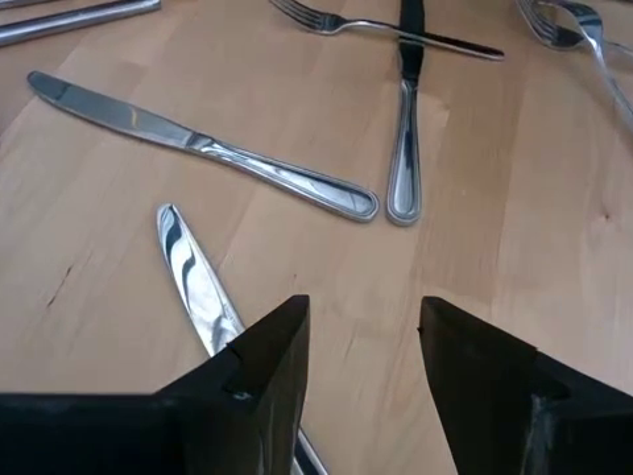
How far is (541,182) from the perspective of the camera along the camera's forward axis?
268 mm

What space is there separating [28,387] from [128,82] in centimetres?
17.5

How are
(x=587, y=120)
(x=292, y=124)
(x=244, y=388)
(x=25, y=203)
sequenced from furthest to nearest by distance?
(x=587, y=120), (x=292, y=124), (x=25, y=203), (x=244, y=388)

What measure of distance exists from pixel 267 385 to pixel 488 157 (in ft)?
0.81

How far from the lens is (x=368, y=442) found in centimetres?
19.1

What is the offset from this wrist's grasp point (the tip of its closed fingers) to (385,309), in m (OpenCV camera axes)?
(0.026, 0.017, 0.110)

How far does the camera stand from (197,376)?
6.5 cm

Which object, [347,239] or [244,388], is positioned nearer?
[244,388]

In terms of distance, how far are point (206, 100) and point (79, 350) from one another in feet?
0.51

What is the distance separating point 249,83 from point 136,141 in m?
0.08

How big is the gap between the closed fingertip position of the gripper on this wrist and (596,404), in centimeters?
6.0

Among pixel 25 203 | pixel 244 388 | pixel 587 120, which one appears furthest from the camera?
pixel 587 120

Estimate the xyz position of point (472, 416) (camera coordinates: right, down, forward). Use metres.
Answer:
(0.026, 0.030, 0.070)

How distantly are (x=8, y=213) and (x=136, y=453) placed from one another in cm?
22.8

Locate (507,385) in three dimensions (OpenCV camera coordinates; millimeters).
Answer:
(28, 22, 62)

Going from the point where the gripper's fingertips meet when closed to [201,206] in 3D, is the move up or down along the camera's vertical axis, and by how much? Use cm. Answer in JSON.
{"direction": "up", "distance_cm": 3.7}

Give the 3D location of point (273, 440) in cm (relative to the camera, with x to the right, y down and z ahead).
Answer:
(-0.7, 3.4, 7.2)

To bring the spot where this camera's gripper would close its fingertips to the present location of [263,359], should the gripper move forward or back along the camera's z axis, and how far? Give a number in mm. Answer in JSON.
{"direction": "back", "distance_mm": 39}

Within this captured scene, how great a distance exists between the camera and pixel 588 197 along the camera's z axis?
26.9cm

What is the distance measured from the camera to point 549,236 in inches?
9.92

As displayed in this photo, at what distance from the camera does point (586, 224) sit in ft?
0.85

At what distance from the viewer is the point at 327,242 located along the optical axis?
0.23 m

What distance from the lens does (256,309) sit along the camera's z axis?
0.21 meters

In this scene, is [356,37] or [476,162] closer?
[476,162]

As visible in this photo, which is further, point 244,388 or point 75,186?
point 75,186

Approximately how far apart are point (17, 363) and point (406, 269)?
19.0cm

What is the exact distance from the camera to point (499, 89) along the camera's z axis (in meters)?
0.30
